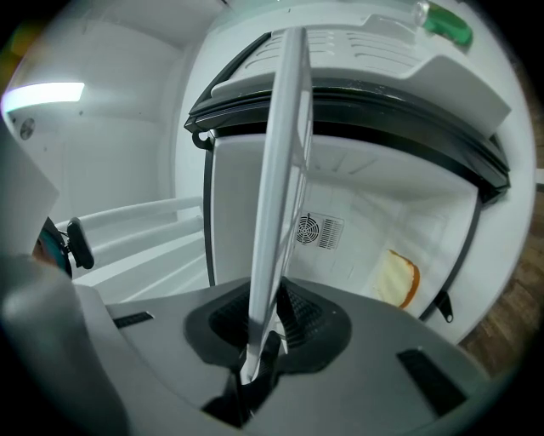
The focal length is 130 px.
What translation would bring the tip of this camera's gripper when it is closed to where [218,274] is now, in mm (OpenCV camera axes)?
(-119, 84, 164)

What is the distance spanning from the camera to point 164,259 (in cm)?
79.3

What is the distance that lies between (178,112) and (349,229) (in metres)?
1.887

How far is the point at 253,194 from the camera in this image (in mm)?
323

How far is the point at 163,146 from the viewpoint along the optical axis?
121.7 cm

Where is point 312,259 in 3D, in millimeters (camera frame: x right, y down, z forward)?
(125, 137, 384)

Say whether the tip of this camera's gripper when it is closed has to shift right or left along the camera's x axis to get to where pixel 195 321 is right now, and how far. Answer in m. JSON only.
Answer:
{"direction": "left", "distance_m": 0.030}

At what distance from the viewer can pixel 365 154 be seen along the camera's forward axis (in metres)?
0.131

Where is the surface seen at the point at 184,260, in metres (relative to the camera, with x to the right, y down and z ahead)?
(-0.772, 0.385, 0.950)

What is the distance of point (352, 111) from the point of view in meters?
0.084

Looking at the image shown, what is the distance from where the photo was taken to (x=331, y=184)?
0.319m

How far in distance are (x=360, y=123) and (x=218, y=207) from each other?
24.5 centimetres

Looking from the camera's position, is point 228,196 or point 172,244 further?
point 172,244

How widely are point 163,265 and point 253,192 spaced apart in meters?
1.026

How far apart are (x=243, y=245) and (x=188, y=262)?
3.250 ft

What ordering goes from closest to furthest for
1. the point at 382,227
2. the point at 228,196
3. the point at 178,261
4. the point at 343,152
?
the point at 343,152, the point at 228,196, the point at 382,227, the point at 178,261

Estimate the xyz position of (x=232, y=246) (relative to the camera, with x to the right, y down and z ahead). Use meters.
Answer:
(-0.097, 0.073, 0.293)

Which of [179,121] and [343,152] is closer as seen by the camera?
[343,152]

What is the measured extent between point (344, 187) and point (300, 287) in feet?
1.010

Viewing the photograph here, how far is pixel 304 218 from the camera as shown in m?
0.361

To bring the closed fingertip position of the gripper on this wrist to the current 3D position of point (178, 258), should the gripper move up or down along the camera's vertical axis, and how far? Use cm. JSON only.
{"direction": "down", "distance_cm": 30.3}

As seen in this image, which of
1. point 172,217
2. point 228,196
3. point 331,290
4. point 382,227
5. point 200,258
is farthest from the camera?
point 172,217

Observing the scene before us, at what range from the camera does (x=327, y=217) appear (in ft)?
1.119

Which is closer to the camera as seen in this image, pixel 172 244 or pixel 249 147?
pixel 249 147

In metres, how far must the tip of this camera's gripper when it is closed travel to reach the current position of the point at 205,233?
0.190

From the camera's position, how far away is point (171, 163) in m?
1.179

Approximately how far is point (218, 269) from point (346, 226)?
0.347 metres
